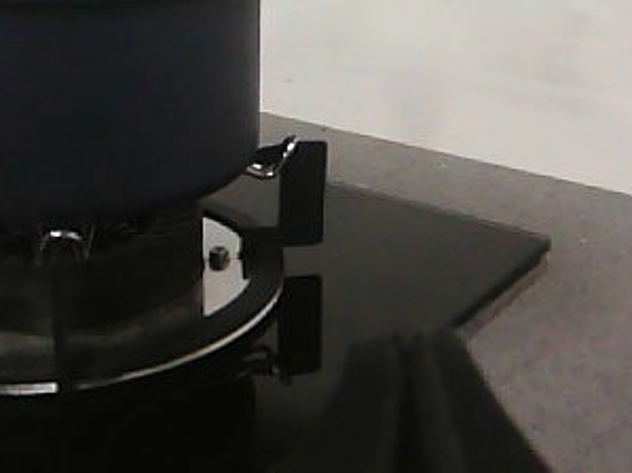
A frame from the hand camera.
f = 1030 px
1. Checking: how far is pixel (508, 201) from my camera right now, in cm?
56.3 cm
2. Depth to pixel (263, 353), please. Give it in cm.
40.2 cm
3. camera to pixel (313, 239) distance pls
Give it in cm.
46.9 cm
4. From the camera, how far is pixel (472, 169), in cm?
61.1 cm
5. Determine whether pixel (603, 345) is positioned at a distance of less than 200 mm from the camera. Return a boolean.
False
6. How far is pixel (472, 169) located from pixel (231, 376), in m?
0.270 m
